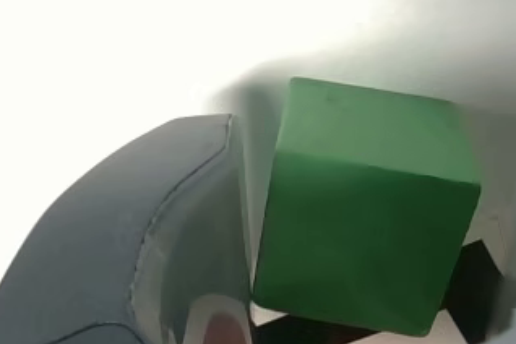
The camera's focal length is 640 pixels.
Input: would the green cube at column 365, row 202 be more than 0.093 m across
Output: No.
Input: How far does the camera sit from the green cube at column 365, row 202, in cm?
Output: Approximately 11.7 cm.
